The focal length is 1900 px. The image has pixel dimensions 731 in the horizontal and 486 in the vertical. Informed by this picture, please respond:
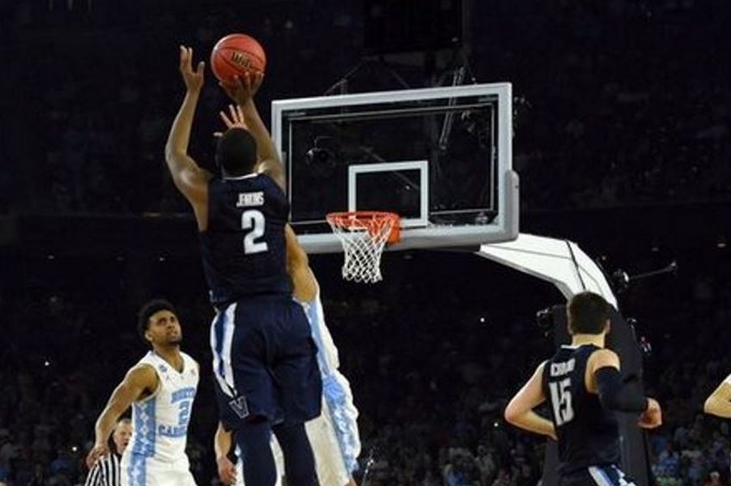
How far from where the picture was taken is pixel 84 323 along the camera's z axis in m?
31.6

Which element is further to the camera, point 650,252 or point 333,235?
point 650,252

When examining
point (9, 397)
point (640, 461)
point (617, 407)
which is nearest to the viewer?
point (617, 407)

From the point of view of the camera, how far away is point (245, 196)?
9.00 meters

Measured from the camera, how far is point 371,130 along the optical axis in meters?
17.2

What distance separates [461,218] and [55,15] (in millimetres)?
17697

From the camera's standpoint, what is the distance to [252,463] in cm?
890

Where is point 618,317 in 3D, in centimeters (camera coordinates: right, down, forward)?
(203, 60, 1521)

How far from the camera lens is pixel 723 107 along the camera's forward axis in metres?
29.4

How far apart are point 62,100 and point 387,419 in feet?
26.5

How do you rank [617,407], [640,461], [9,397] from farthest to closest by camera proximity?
1. [9,397]
2. [640,461]
3. [617,407]

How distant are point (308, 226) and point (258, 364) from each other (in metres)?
7.90

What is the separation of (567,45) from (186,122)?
22.6 meters

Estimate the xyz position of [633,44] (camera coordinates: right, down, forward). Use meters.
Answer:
(4.37, -3.24, 30.96)

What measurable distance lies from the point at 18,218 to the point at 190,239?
2.73 metres

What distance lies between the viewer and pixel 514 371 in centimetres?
2926

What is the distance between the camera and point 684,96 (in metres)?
29.8

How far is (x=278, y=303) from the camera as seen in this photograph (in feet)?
29.8

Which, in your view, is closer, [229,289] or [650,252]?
[229,289]

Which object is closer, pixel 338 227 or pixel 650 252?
pixel 338 227

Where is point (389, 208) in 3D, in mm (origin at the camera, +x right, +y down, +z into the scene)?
(209, -300, 16672)

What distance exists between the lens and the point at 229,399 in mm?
8973

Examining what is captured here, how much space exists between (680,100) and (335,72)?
574cm
